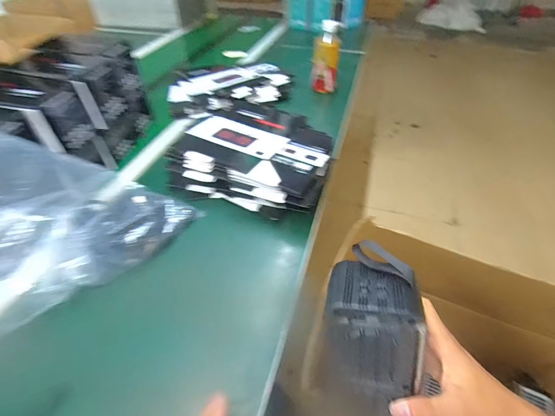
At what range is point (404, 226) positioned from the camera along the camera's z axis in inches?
66.35

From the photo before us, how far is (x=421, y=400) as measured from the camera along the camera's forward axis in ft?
0.940

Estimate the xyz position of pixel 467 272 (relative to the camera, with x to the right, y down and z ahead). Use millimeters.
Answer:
(459, 156, 725)

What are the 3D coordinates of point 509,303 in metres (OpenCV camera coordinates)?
(0.543, 0.223, 0.703)

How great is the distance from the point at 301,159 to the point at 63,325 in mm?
471

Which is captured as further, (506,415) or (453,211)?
(453,211)

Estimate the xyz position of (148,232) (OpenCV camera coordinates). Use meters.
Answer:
(-0.212, 0.040, 0.494)

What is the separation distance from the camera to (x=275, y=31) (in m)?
1.544

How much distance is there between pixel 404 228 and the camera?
66.50 inches

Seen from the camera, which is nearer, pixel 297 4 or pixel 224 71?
pixel 224 71

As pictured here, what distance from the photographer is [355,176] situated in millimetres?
2034

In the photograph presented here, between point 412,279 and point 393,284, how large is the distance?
0.019 m

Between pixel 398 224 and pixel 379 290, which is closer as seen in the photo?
pixel 379 290

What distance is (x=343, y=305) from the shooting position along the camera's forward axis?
0.278 metres

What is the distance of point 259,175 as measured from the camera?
55.5 centimetres

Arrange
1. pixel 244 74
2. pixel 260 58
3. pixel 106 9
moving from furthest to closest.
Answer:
1. pixel 106 9
2. pixel 260 58
3. pixel 244 74

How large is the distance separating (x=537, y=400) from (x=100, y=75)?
1.276m

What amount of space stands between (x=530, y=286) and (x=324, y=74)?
754mm

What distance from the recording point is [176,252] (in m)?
0.537

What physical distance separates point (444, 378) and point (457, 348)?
3.5 cm

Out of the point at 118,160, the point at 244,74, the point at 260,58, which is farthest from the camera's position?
the point at 260,58

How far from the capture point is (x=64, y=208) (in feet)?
1.533

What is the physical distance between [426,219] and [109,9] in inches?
79.83
